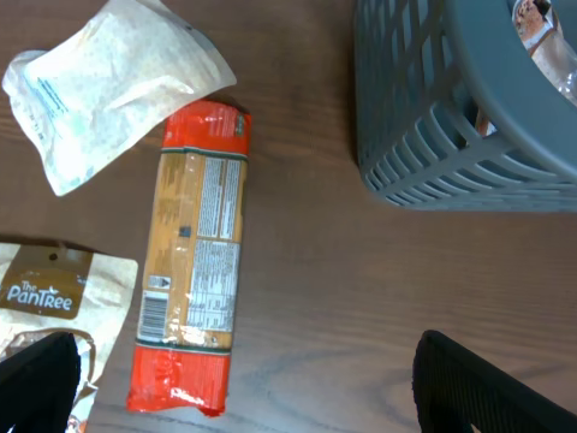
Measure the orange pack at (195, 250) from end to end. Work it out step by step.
Actual size ≈ 27.8 cm
Edge pixels: (175, 407), (215, 103)
Size in pixels = √((215 − 175)² + (407 − 103)²) = 307 px
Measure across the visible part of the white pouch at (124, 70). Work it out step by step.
Actual size ≈ 19.8 cm
Edge pixels: (27, 134), (191, 27)
Size in pixels = √((191 − 27)² + (134 − 27)²) = 196 px
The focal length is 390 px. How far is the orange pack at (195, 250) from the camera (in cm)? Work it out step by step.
Depth = focal length × actual size ÷ size in pixels = 390 × 27.8 ÷ 307 = 35.3 cm
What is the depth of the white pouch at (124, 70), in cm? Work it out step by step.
Depth = focal length × actual size ÷ size in pixels = 390 × 19.8 ÷ 196 = 39.4 cm
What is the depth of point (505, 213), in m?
0.387
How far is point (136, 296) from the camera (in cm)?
37.8
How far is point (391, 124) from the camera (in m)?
0.261
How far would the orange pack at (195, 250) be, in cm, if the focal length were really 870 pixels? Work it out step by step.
Depth = focal length × actual size ÷ size in pixels = 870 × 27.8 ÷ 307 = 78.8 cm
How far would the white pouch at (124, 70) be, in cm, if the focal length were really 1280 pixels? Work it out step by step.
Depth = focal length × actual size ÷ size in pixels = 1280 × 19.8 ÷ 196 = 129.3 cm
